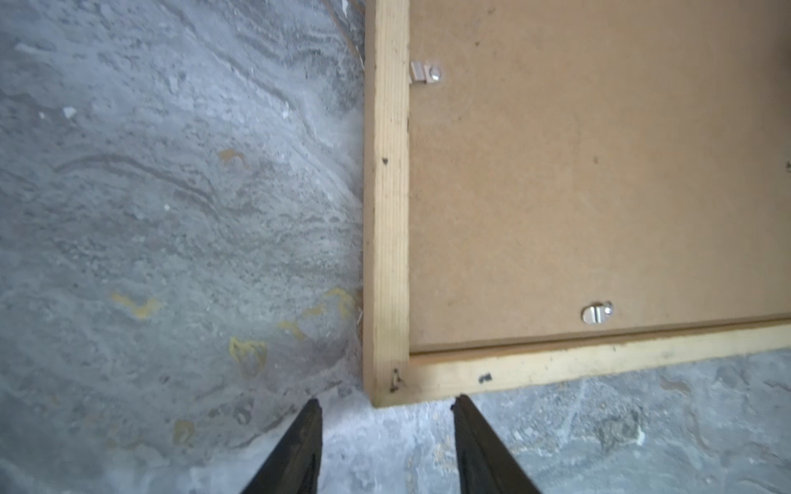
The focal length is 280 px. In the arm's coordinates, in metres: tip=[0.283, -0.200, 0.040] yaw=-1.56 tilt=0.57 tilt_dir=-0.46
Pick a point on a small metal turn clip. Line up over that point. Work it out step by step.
Small metal turn clip: at (596, 313)
Going straight down, the gripper lands at: (376, 400)
Gap right in the image: about 0.120 m
Gap up in the image: about 0.023 m
Image right, in the arm's axes = (cos(yaw), sin(yaw)) = (cos(-1.56), sin(-1.56)) = (0.011, -1.000)
Image up, in the arm's axes = (-sin(yaw), cos(yaw)) = (1.000, 0.011)
Move = gap right * image right + gap up * image up = 0.120 * (0.011, -1.000) + 0.023 * (1.000, 0.011) = (0.024, -0.120) m
Goal = tip + move = (0.283, -0.200) + (0.024, -0.120) = (0.307, -0.320) m
Length of the move = sqrt(0.024^2 + (-0.120)^2) = 0.122 m
Lined up to begin with (within 0.02 m)? 0.122 >= 0.02, so no
